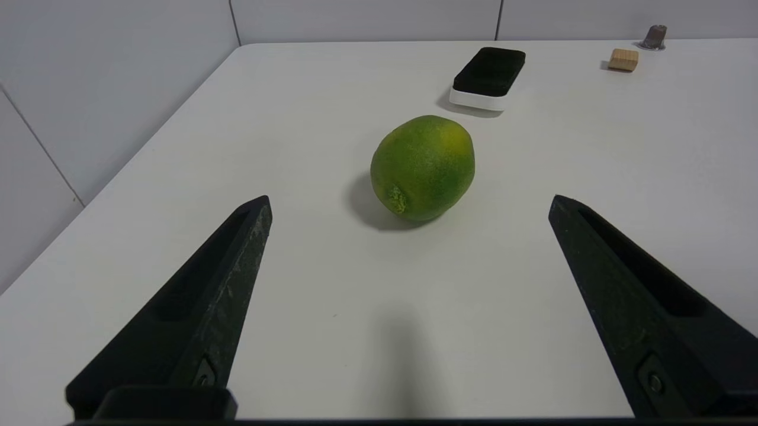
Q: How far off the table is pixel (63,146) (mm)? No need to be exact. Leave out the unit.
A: 38
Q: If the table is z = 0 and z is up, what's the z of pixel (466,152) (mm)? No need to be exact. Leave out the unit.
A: 55
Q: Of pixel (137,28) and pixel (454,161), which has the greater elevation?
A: pixel (137,28)
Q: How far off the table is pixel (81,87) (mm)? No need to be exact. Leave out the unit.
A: 68
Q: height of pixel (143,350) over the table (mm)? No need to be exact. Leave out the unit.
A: 151
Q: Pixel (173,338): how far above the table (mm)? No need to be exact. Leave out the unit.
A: 151
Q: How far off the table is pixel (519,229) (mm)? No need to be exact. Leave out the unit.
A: 0
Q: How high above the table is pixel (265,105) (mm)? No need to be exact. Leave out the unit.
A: 0
